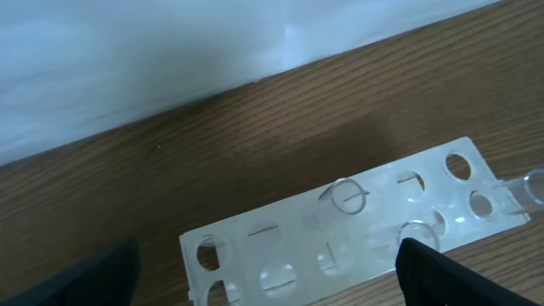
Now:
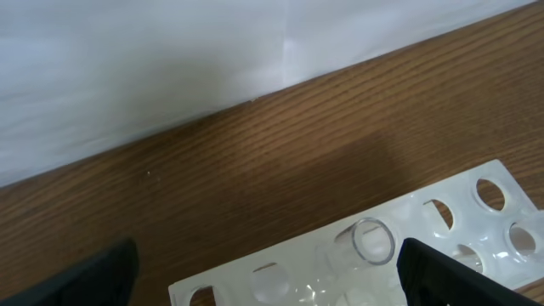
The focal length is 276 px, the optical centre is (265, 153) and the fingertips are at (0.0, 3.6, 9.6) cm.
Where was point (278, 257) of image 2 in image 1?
[272, 215]
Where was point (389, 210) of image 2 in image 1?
[368, 177]
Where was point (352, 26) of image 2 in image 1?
[350, 13]
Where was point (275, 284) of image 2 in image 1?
[270, 240]
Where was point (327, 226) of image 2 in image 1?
[313, 190]
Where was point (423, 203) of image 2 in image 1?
[405, 176]
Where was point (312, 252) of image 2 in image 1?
[300, 211]
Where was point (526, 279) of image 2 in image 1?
[479, 235]
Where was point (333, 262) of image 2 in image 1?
[317, 217]
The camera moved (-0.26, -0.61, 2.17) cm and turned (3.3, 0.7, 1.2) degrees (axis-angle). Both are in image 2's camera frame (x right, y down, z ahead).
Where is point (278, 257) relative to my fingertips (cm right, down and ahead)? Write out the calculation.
Same point in image 1: (272, 215)
Lens distortion: small
Without the rotation = (272, 215) rotated by (-3.3, -0.7, -1.2) degrees = (270, 232)
Parallax in y = 232 − 257 = -25 px
Pixels from centre = 232 − 153 = 79 px
Depth = (focal length × move down − pixels from centre × move ahead) ÷ parallax = (276 × (-0.61) − 79 × 2.17) ÷ (-25) = (-168.36 − 171.43) ÷ (-25) = -339.79 ÷ (-25) = 13.6 cm
Right of the camera = (x − centre x) × depth ÷ focal length = (278 − 265) × 13.6 ÷ 276 = 0.6 cm
Down from the camera = (y − centre y) × depth ÷ focal length = (257 − 153) × 13.6 ÷ 276 = 5.1 cm
Offset = (right, down, depth) − fingertips = (0.6, 5.1, 13.6) − (0.0, 3.6, 9.6) = (0.6, 1.5, 4.0) cm
Between the fingers? no
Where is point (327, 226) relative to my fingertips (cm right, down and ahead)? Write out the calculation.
Same point in image 1: (313, 190)
Lens distortion: small
Without the rotation = (313, 190) rotated by (-3.3, -0.7, -1.2) degrees = (311, 205)
Parallax in y = 205 − 226 = -21 px
Pixels from centre = 205 − 153 = 52 px
Depth = (focal length × move down − pixels from centre × move ahead) ÷ parallax = (276 × (-0.61) − 52 × 2.17) ÷ (-21) = (-168.36 − 112.84) ÷ (-21) = -281.2 ÷ (-21) = 13.4 cm
Right of the camera = (x − centre x) × depth ÷ focal length = (327 − 265) × 13.4 ÷ 276 = 3.0 cm
Down from the camera = (y − centre y) × depth ÷ focal length = (226 − 153) × 13.4 ÷ 276 = 3.5 cm
Offset = (right, down, depth) − fingertips = (3.0, 3.5, 13.4) − (0.0, 3.6, 9.6) = (3.0, -0.1, 3.8) cm
Between the fingers? no
